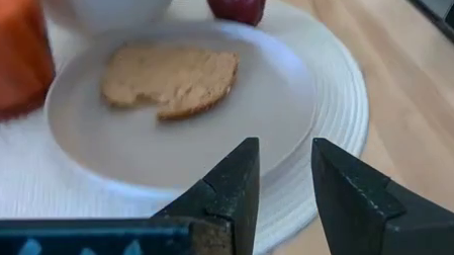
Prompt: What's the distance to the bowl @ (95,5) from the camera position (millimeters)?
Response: It's about 259 mm away.

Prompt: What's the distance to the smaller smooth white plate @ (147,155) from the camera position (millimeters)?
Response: It's about 205 mm away.

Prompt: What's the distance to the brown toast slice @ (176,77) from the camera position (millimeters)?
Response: It's about 252 mm away.

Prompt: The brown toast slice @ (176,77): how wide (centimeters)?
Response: About 9.8 cm.

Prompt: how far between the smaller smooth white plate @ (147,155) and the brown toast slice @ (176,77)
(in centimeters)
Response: 7.0 cm

